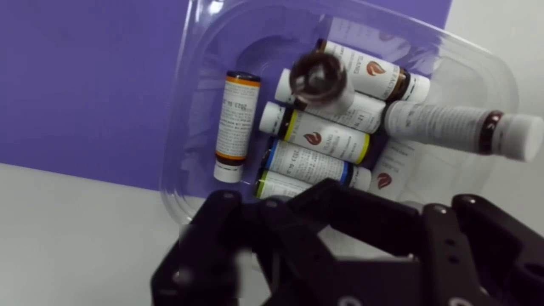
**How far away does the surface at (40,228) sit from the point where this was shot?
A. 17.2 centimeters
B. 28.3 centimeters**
B. 28.3 centimeters

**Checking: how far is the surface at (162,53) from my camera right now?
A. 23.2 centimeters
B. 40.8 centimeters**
A. 23.2 centimeters

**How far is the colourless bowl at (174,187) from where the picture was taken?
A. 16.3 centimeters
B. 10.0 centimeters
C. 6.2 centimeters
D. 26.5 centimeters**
D. 26.5 centimeters

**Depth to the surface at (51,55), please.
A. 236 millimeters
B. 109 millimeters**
A. 236 millimeters

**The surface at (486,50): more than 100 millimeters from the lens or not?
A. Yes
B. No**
A. Yes

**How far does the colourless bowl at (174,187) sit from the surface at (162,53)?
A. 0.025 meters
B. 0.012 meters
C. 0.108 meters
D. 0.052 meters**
C. 0.108 meters

